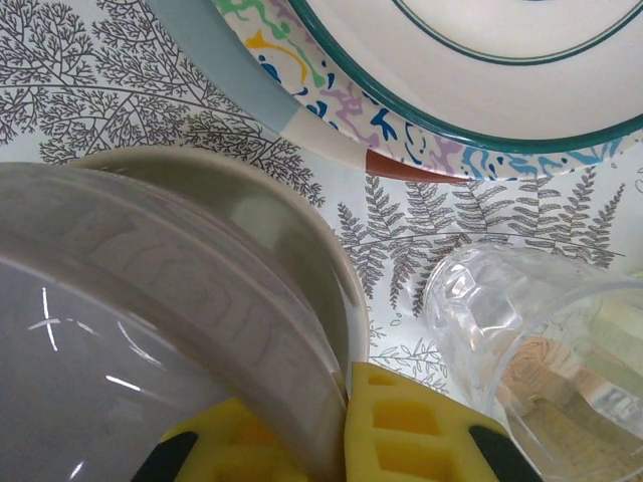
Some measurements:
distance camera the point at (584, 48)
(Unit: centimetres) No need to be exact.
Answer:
14 centimeters or so.
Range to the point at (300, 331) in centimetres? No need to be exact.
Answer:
7 centimeters from the camera.
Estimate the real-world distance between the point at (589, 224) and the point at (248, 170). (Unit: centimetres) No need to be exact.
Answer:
About 16 centimeters apart.
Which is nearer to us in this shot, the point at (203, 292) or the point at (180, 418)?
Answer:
Looks like the point at (203, 292).
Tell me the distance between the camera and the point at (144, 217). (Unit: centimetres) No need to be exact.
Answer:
It's roughly 7 centimeters from the lens.
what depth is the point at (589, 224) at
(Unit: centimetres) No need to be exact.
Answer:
Roughly 19 centimeters from the viewpoint.
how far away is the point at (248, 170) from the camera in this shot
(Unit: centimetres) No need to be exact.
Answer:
It's about 15 centimeters away.
